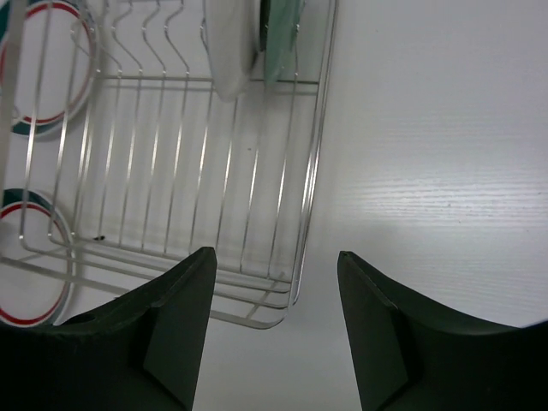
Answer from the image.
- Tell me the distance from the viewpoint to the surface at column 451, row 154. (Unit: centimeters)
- 30.9 centimeters
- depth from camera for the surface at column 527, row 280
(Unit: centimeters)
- 28.8 centimeters
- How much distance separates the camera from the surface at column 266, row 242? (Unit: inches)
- 13.9 inches
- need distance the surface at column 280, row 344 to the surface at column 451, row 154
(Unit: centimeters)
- 25.0 centimeters
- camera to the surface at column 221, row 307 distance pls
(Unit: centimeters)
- 36.5 centimeters
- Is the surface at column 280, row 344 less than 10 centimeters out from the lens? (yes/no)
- no
